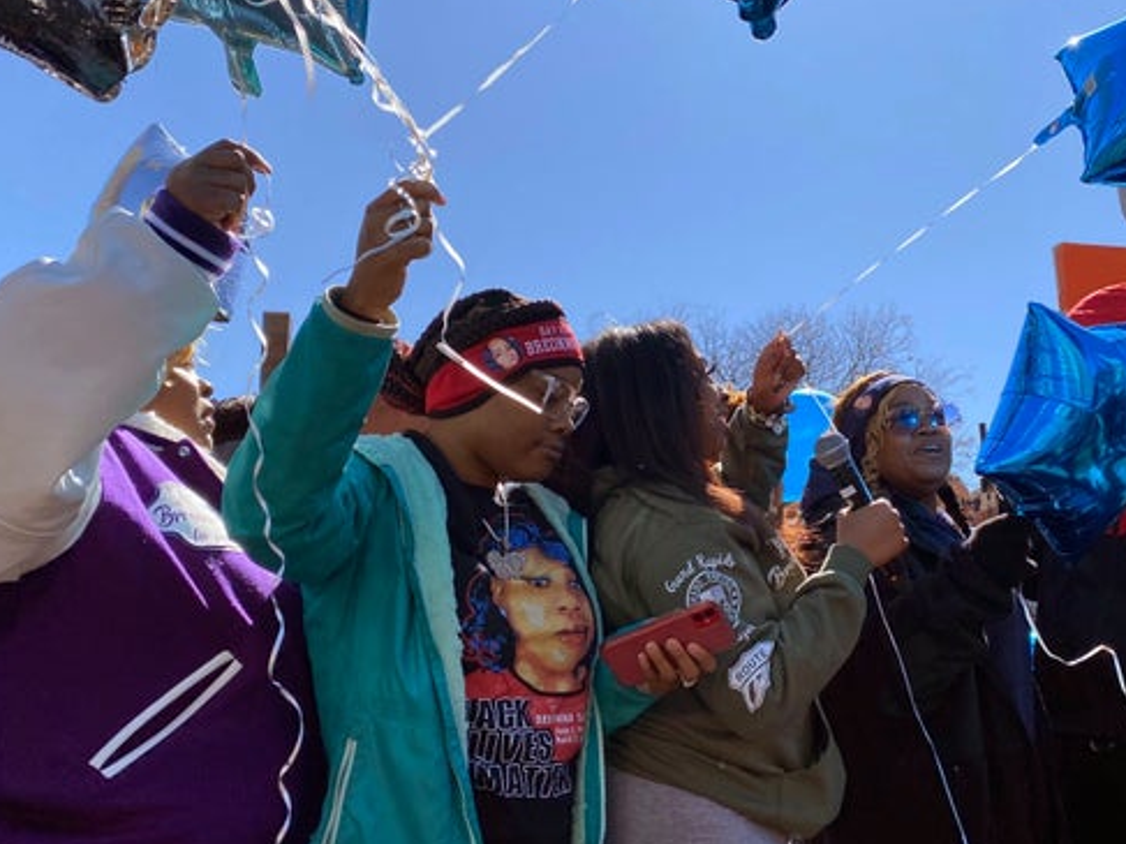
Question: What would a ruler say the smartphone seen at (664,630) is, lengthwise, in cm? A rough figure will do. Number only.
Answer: 13

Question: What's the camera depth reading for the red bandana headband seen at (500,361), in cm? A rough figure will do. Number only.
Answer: 162

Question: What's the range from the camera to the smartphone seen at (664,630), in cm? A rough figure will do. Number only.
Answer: 157

